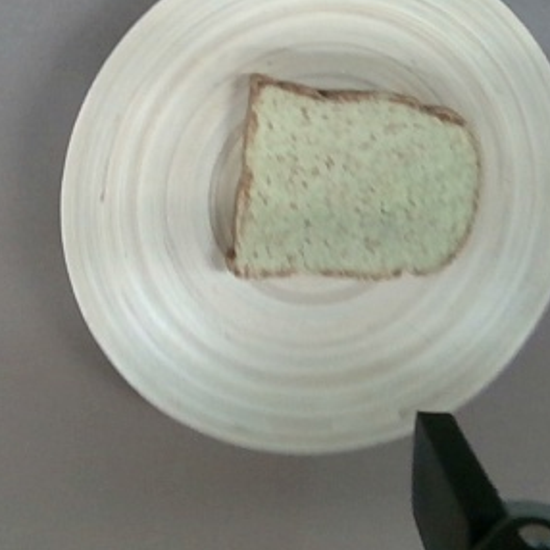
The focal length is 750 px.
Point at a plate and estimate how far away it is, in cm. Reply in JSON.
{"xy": [287, 366], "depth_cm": 46.5}
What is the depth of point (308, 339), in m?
0.467
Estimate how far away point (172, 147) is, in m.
0.428
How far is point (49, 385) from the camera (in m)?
0.468
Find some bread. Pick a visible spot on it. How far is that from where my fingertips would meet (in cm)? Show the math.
Where the fingertips would meet: at (193, 455), depth ≈ 16.4 cm
Bread: at (360, 179), depth ≈ 43.6 cm
Forward = object depth − fingertip depth = 43.6 − 16.4 = 27.2 cm
Right of the fingertips ≈ 8.0 cm
Down from the fingertips ≈ -5.9 cm
Distance = √(forward² + right² + down²) = √(27.2² + 8.0² + (-5.9)²) = 29.0 cm
